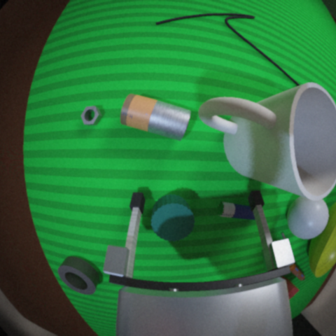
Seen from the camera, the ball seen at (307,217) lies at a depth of 0.105 m.
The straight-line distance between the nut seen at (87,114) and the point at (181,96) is 0.088 m.
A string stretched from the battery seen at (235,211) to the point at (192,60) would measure 0.153 m.
